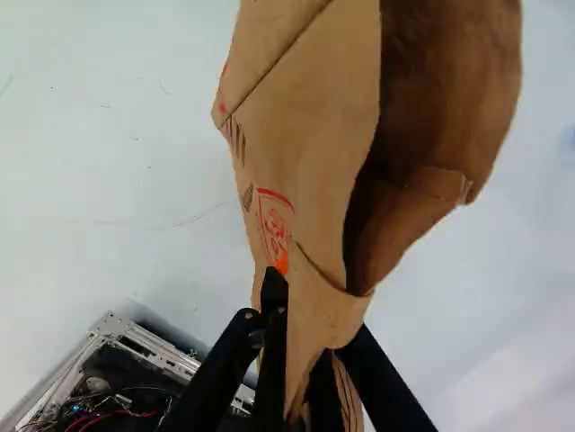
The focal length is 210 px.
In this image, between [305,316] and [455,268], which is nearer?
[305,316]

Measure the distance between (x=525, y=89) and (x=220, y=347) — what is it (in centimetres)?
63.5

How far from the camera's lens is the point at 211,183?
0.445 meters

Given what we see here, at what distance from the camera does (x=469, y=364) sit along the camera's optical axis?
2.130 ft

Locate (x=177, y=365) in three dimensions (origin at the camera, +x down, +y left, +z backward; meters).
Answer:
(0.333, 0.281, -0.506)

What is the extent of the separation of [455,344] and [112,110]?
3.313 ft

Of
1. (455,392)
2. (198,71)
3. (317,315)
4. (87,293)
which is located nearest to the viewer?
(317,315)

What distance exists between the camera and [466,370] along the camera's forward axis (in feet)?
2.155

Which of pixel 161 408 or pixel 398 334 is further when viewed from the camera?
pixel 398 334

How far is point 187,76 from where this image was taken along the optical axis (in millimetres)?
378

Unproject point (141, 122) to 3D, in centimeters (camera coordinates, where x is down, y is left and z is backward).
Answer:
(-19.5, 29.2, -40.3)

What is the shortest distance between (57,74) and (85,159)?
0.154m

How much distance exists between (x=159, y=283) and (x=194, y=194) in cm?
24.8

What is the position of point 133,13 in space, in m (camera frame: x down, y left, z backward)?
(-0.356, 0.271, -0.342)

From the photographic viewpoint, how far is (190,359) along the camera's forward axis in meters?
0.529

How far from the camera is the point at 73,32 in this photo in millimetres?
348

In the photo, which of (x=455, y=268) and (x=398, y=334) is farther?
(x=398, y=334)

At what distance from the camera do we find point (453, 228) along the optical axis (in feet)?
1.599

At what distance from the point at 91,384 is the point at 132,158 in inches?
18.59

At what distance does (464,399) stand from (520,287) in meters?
0.455

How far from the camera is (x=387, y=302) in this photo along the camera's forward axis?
0.561 m

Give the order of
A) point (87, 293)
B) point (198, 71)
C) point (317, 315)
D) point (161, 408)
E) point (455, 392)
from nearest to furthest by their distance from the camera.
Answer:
point (317, 315), point (198, 71), point (161, 408), point (87, 293), point (455, 392)

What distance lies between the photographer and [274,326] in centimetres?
11.8
